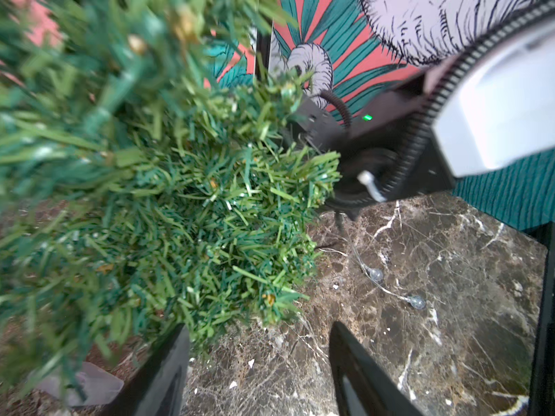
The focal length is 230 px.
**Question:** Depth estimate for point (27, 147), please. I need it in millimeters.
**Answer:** 58 millimeters

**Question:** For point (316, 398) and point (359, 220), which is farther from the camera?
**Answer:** point (359, 220)

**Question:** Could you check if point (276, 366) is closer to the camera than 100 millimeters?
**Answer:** no

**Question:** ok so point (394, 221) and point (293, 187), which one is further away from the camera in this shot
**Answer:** point (394, 221)

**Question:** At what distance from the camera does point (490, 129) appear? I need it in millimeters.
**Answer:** 125 millimeters

